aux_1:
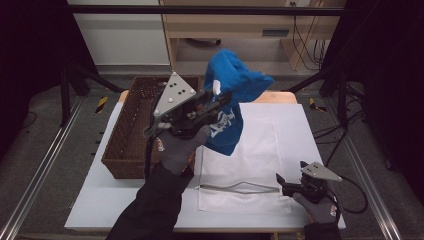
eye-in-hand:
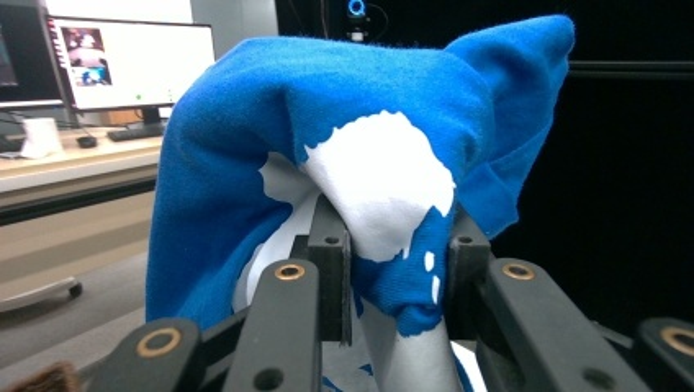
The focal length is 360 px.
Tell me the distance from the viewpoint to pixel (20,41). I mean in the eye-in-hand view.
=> roughly 1.31 m
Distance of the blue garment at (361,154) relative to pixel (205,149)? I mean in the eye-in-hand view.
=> roughly 0.04 m
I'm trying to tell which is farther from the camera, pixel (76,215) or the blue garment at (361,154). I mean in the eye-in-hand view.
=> pixel (76,215)
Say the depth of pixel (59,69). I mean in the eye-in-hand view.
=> roughly 1.39 m
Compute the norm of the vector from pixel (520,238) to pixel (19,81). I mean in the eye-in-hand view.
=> roughly 1.88 m
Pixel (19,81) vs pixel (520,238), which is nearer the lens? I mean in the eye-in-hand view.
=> pixel (520,238)
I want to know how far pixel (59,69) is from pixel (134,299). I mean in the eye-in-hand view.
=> roughly 1.03 m
